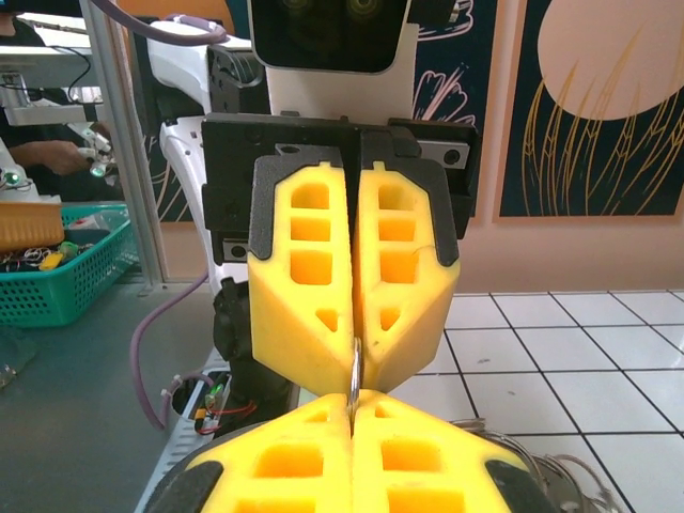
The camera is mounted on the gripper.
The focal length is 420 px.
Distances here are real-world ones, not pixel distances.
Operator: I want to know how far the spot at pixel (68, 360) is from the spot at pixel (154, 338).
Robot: 10.9 centimetres
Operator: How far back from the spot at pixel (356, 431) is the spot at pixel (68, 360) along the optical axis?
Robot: 49.0 centimetres
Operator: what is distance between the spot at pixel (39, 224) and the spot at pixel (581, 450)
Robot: 79.4 centimetres
